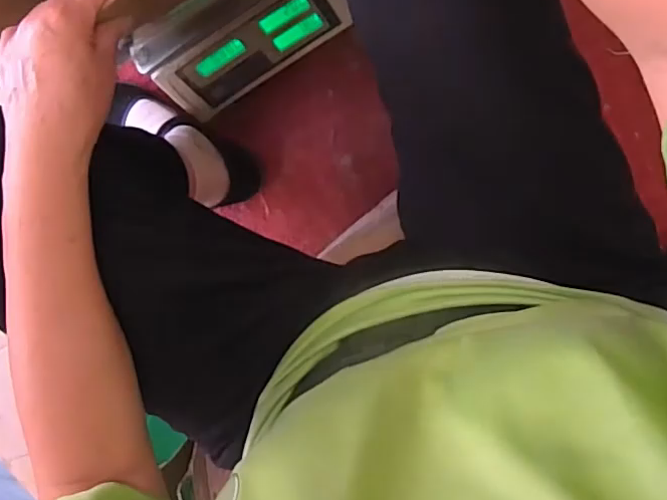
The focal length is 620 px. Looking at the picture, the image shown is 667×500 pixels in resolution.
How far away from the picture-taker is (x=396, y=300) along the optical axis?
38.0 cm

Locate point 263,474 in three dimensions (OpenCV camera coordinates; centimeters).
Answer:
(-3.6, 10.9, 28.2)

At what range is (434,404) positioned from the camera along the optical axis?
0.28m

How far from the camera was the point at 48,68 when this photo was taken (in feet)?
0.97

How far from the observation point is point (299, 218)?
73.9 cm

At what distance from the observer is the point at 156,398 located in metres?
0.47

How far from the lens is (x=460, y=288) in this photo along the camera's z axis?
36.7 centimetres

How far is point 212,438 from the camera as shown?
1.485 ft

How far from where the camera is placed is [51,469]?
0.31 metres

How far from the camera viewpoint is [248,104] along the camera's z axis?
724 mm
